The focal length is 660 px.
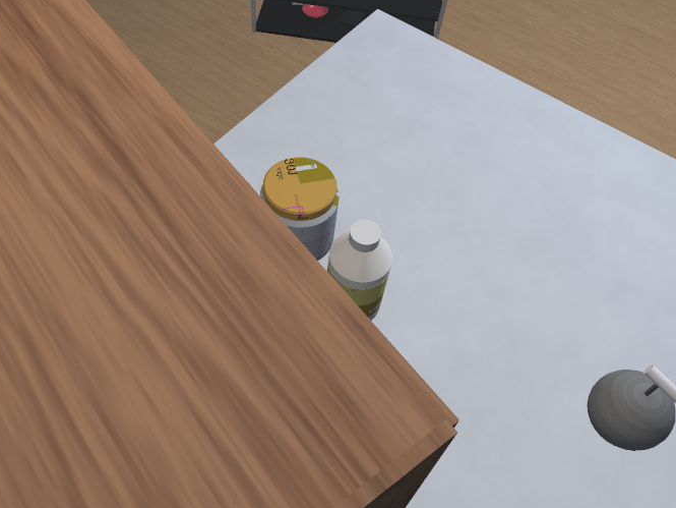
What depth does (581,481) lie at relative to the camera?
0.663m

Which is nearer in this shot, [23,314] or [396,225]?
[23,314]

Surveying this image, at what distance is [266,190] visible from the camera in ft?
2.308

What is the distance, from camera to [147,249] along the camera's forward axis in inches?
9.60

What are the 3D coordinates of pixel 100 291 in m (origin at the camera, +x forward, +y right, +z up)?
(0.232, -0.085, -0.013)

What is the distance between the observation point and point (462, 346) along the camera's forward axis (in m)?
0.733

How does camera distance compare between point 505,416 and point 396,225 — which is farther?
point 396,225

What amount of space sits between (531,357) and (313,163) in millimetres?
316

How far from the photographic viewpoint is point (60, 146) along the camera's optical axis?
0.269m

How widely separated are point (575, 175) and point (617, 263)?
137 millimetres

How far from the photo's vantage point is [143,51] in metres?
2.314

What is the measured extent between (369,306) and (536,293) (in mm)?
208

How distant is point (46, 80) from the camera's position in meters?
0.289

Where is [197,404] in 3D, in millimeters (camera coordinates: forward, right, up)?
(213, -45, -49)

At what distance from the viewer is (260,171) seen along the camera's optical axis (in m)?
0.849

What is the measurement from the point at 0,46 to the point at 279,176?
427 mm
